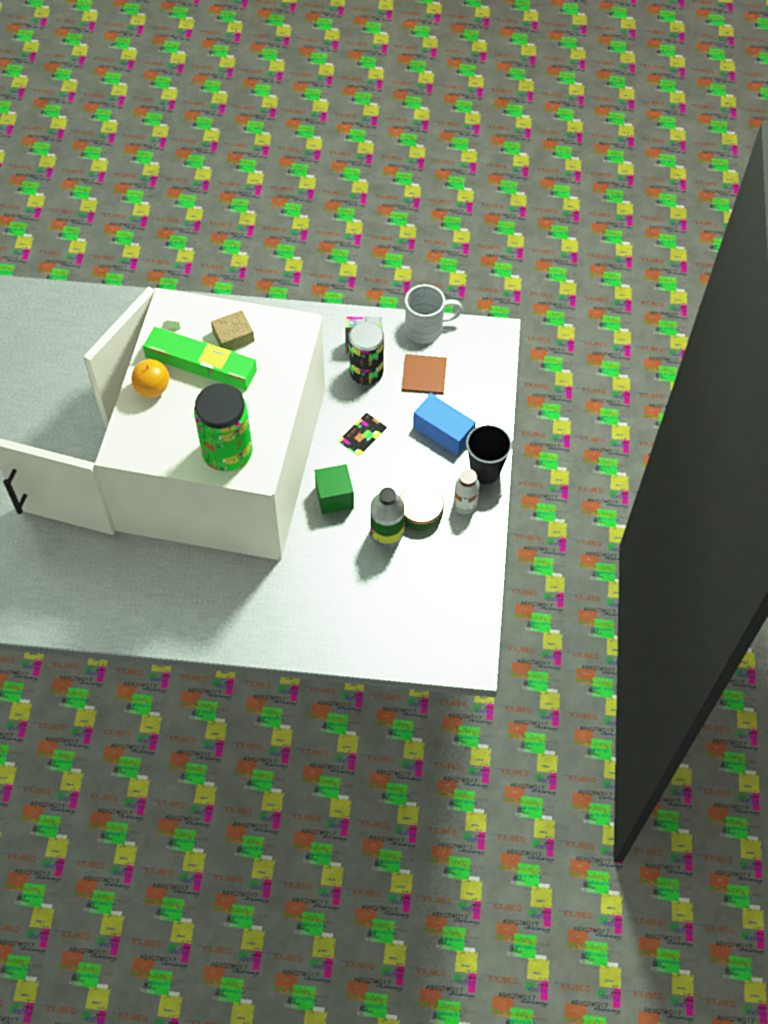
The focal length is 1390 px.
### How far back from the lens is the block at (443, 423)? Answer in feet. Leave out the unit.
8.4

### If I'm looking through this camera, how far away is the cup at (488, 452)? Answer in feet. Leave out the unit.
8.5

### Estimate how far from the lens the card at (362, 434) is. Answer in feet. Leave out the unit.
8.6

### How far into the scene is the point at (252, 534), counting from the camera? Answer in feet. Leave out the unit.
7.9

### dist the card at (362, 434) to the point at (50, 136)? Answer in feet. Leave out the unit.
6.9

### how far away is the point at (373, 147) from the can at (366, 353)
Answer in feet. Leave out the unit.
5.9

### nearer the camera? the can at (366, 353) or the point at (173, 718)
can at (366, 353)

